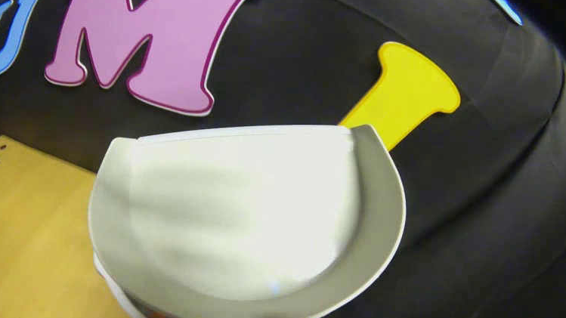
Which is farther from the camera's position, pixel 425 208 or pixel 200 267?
pixel 425 208

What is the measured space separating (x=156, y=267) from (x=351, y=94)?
341 mm

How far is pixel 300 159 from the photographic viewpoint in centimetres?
18.1

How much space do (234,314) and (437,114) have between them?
1.311 ft

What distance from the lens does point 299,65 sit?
321mm

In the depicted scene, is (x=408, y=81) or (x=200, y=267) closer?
(x=200, y=267)

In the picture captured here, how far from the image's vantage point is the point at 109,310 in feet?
0.812

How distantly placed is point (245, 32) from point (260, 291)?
13.25 inches

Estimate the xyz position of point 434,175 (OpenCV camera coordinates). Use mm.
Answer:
(292, 20, 398)

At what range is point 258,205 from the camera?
0.539 feet

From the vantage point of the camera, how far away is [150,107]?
1.204ft

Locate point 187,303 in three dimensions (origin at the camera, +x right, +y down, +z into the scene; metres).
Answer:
(-0.053, 0.091, 0.105)

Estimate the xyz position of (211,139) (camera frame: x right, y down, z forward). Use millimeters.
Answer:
(-55, -19, 184)

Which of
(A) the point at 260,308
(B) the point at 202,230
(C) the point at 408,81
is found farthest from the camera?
(C) the point at 408,81

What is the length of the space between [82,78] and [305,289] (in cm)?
49.7

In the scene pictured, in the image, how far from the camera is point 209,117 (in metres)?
0.382

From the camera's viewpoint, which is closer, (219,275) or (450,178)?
(219,275)

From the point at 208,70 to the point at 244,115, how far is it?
101 mm

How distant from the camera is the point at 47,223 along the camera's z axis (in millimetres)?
306

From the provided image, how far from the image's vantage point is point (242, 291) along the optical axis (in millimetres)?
128

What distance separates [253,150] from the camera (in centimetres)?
18.2

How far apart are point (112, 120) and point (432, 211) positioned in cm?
68.0

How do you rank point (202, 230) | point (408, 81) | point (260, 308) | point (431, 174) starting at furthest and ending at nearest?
point (431, 174), point (408, 81), point (202, 230), point (260, 308)
